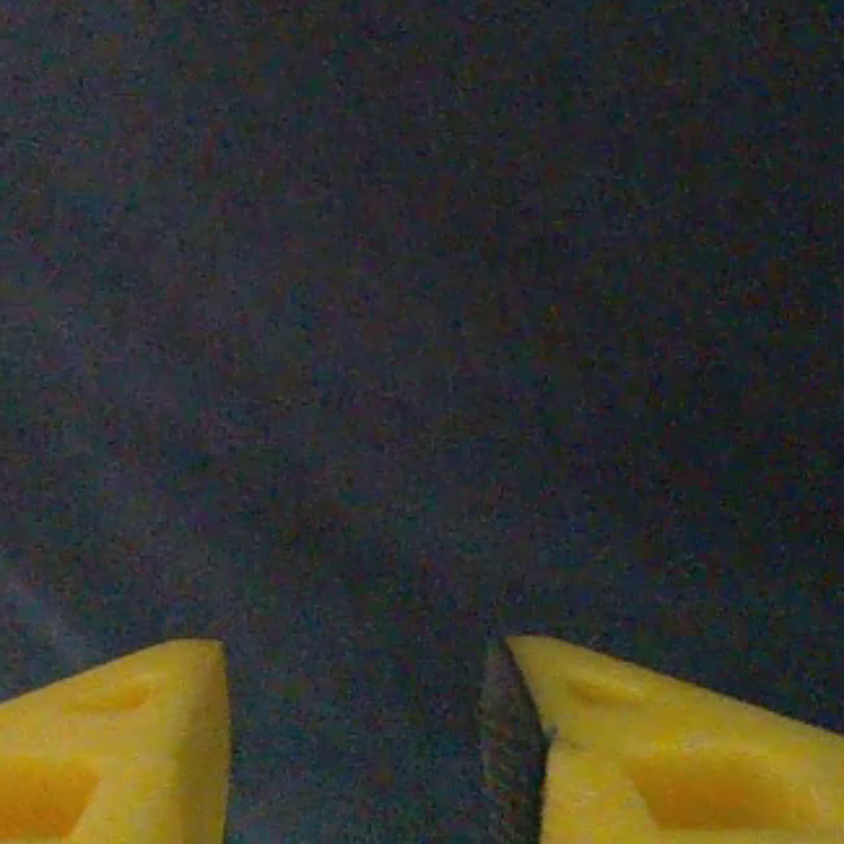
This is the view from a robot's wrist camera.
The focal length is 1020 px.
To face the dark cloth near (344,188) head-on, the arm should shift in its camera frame up.
